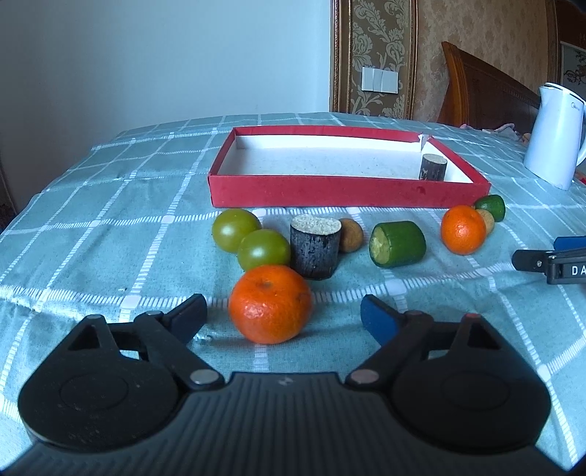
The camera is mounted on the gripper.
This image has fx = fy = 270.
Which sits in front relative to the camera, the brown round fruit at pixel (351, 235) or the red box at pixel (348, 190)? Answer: the brown round fruit
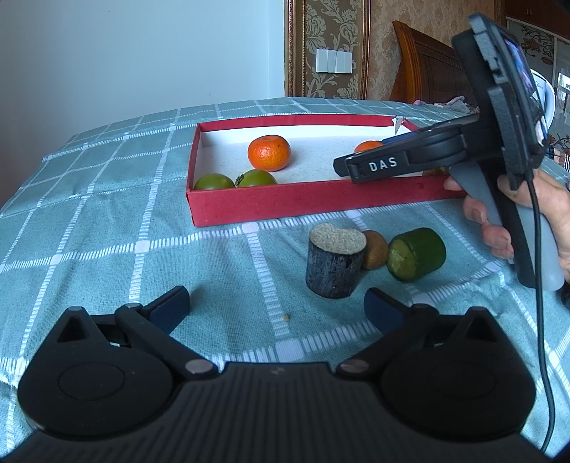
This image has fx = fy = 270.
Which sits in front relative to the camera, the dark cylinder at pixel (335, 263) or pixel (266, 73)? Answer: the dark cylinder at pixel (335, 263)
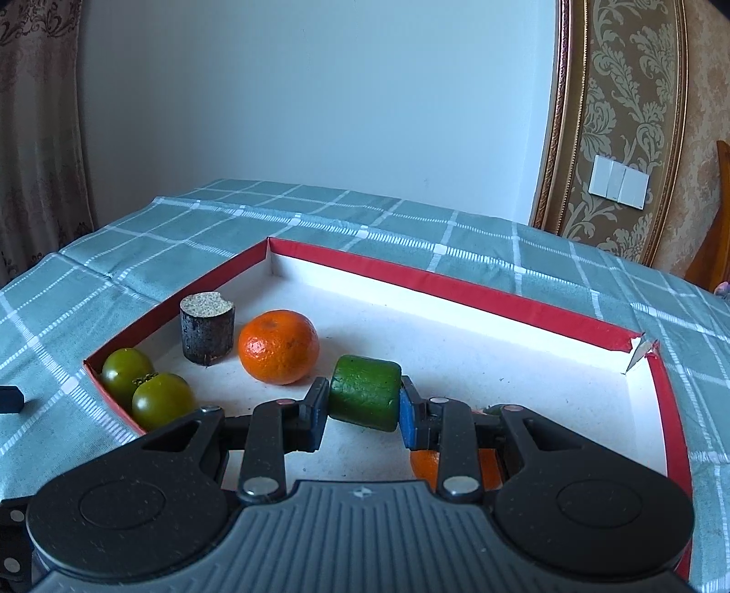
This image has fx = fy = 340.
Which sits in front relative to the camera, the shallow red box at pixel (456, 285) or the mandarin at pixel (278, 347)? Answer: the mandarin
